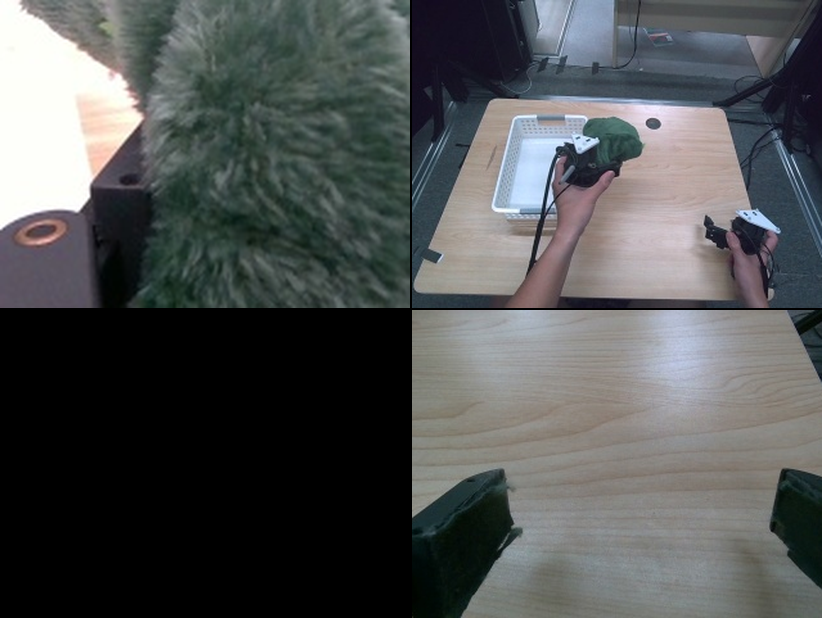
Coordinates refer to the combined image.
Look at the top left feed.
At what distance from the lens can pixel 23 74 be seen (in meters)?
0.307

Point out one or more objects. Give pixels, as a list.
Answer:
- plush (386,108)

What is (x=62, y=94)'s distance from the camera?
1.062 feet

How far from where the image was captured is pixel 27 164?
0.296 metres

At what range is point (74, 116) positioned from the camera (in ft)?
1.032

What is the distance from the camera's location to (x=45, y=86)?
1.046 feet

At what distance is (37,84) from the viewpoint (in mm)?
316
